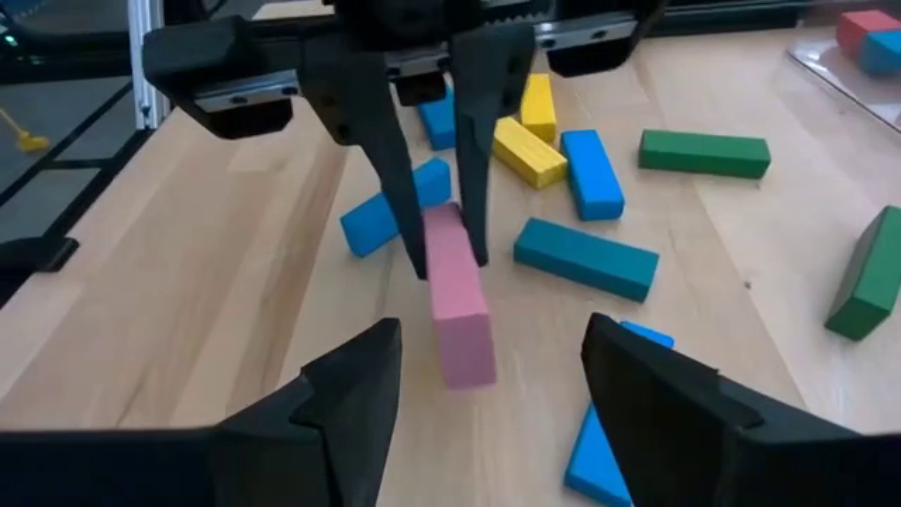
Input: The green block at x=724, y=155 is the destination. Which way should the pink block at x=455, y=283 be pushed: left or right?
Output: right
Input: Left or right: which way does the pink block at x=455, y=283 travel to reach the blue block at x=593, y=182 in this shot?
Output: right
Input: Would getting the pink block at x=455, y=283 to the green block at x=724, y=155 involve moving it closer to the camera or farther from the camera?
Output: farther
Input: From what you can see, is the blue block at x=593, y=182 narrow enough to fit between fingers opened to 1.2 cm? Yes or no?
Output: no
Input: If someone slid the green block at x=724, y=155 over to the pink block at x=455, y=283, would it travel up or down in the frame?
Output: down
Input: Measured from the pink block at x=455, y=283, is the blue block at x=593, y=182 up or down in the camera frame?
Output: up
Input: The pink block at x=455, y=283 is fixed in place. Closer to the camera or farther from it: which way does the blue block at x=593, y=182 have to go to reach it?
Output: closer
